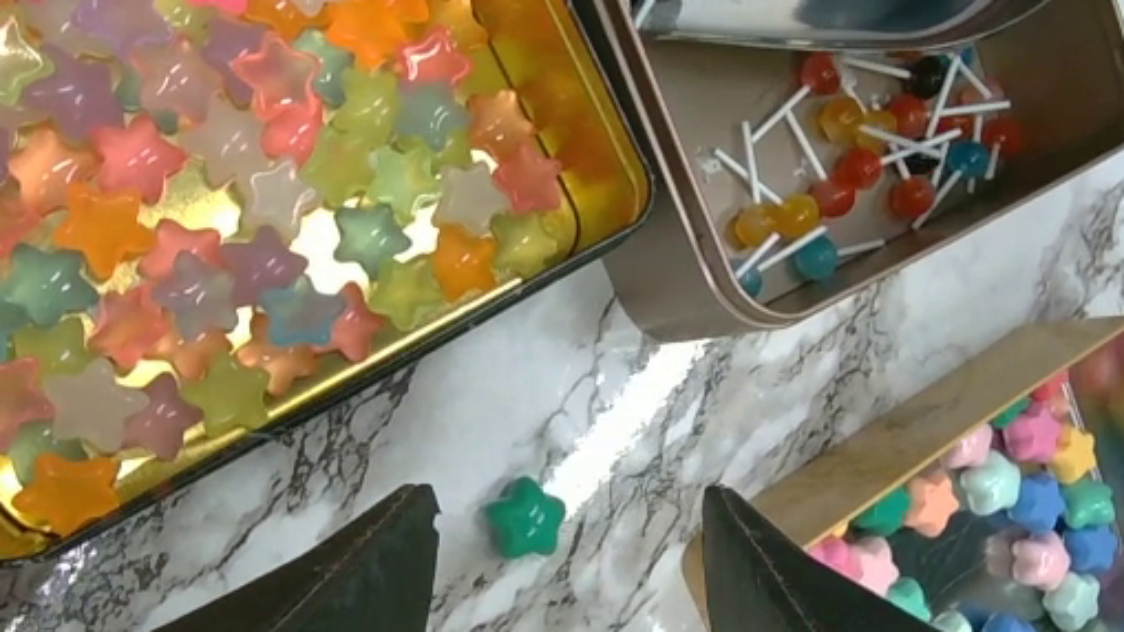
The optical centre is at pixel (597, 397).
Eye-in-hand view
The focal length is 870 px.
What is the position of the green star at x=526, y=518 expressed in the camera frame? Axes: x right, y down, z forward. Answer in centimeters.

(-2.0, 3.5, 24.9)

